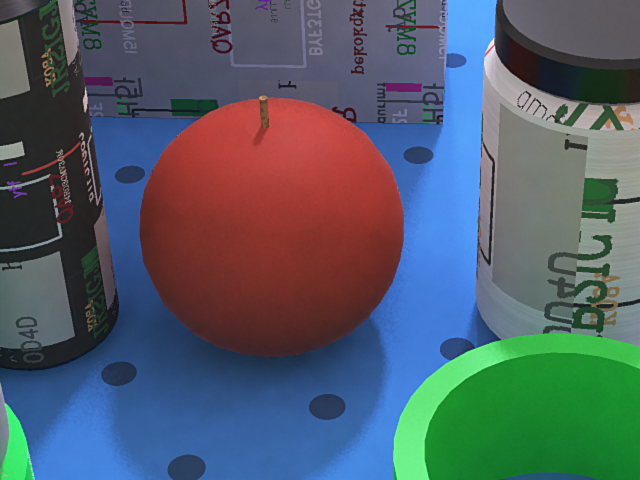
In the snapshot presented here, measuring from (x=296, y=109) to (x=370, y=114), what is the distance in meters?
0.127

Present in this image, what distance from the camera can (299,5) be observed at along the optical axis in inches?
22.40

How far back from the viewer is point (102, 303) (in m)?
0.492

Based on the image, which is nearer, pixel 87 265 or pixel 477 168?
pixel 87 265

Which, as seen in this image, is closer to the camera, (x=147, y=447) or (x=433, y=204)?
(x=147, y=447)

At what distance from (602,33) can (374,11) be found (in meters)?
0.157

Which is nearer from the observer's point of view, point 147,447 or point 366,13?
point 147,447

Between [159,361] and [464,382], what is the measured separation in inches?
4.79

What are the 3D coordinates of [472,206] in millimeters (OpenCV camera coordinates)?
(55, -12, 555)

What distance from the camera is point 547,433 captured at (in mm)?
442

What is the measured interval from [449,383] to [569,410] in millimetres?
43

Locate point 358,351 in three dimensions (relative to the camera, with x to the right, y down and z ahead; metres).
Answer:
(0.013, 0.036, 0.497)

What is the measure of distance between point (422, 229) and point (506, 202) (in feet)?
0.300

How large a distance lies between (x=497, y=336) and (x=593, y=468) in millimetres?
67

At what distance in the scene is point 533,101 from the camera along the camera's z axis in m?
0.431

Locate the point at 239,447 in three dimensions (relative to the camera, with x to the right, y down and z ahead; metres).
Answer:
(-0.024, 0.063, 0.465)

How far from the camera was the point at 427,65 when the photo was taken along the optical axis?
1.903ft

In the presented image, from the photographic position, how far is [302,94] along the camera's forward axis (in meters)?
0.593

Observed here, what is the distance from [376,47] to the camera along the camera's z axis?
0.577 meters

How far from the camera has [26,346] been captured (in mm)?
483

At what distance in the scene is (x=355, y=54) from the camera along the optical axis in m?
0.580
